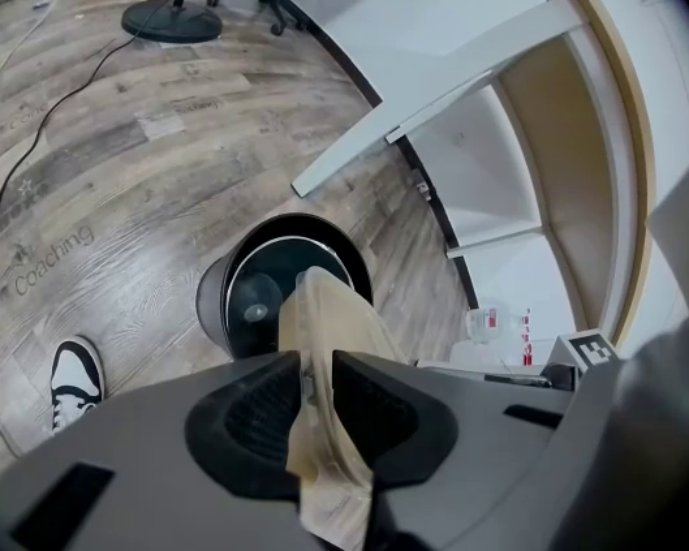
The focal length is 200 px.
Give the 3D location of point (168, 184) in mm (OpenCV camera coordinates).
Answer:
(-407, -208, 332)

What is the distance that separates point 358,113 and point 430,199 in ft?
2.790

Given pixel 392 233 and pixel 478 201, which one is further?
pixel 478 201

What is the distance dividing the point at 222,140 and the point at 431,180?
1.445m

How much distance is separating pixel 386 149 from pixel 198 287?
131.6cm

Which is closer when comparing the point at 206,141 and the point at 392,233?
the point at 206,141

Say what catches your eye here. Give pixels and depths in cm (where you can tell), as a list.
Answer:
- white table (463, 82)
- bin (274, 285): 47.6 cm

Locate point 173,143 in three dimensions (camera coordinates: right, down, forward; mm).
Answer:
(-429, -332, 336)

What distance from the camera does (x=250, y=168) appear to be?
489 millimetres

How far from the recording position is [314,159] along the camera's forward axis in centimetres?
67.8

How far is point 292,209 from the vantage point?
57.5 cm

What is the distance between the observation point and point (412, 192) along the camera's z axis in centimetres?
130.7

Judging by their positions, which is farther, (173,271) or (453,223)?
(453,223)

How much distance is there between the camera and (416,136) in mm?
1227

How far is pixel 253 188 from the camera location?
490 mm

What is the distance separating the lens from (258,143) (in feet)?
1.691

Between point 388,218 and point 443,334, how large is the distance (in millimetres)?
894

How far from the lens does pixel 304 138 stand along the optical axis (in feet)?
2.156
